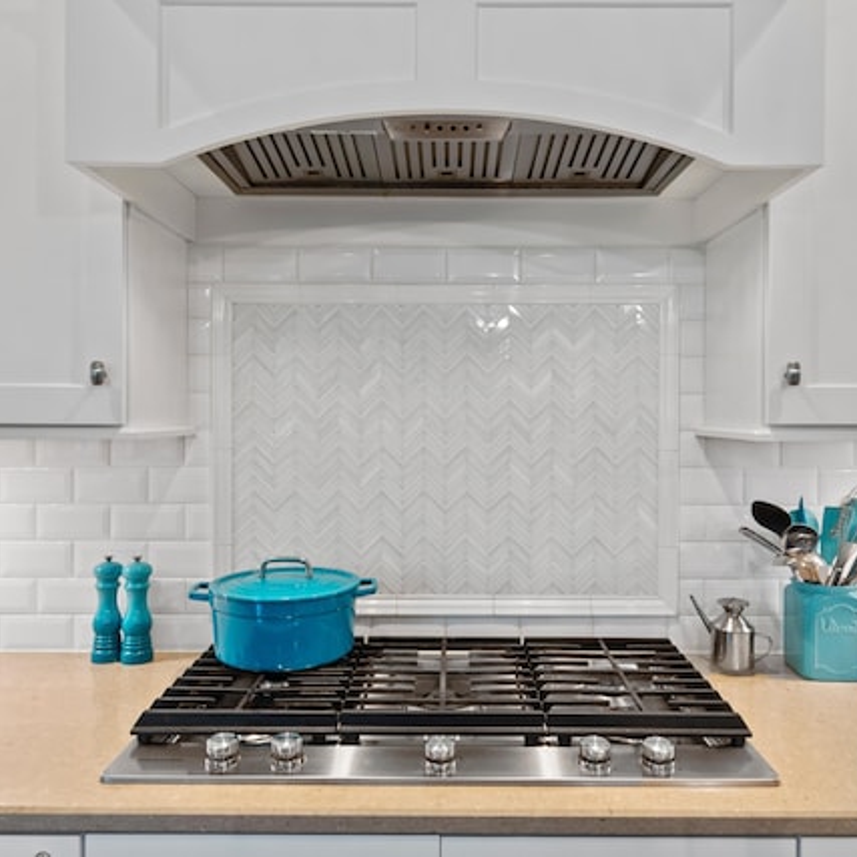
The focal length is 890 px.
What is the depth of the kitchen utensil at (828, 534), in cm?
191.8
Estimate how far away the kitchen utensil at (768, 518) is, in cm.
187.8
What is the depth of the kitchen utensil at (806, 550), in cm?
184.2
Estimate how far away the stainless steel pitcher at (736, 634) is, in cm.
185.6
